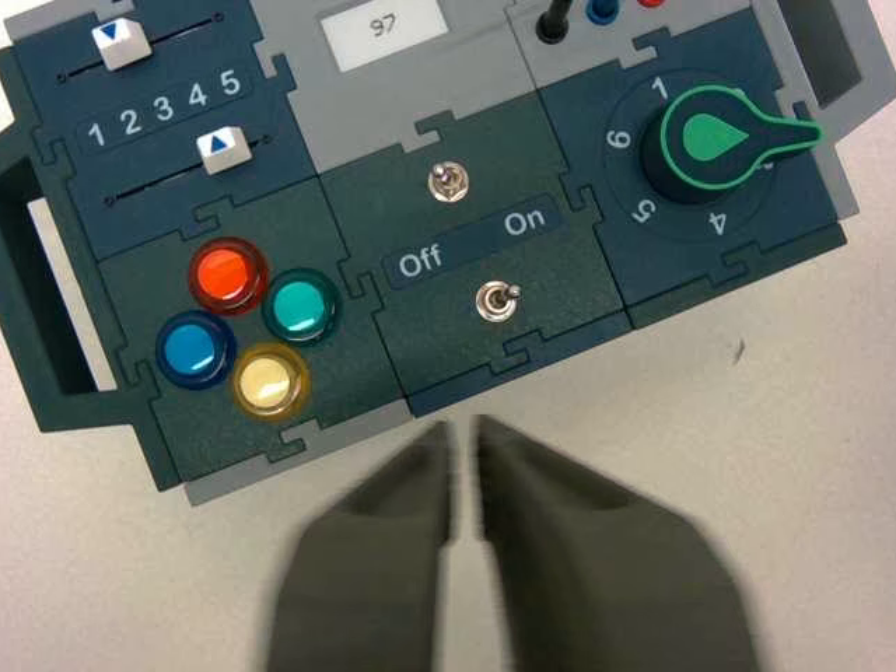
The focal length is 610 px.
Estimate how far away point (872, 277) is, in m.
0.344
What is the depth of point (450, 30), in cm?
23.8
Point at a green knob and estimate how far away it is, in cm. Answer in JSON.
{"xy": [710, 140], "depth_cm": 23.3}
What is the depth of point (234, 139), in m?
0.223
